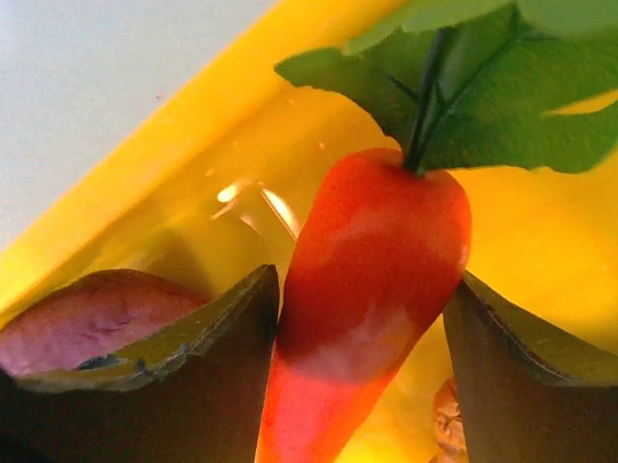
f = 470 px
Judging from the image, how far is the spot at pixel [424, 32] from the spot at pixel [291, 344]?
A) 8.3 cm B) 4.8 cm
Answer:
A
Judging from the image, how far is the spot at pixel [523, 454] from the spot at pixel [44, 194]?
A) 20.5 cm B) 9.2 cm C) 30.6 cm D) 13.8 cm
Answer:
A
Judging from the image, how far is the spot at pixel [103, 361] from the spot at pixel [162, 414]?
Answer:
2.0 cm
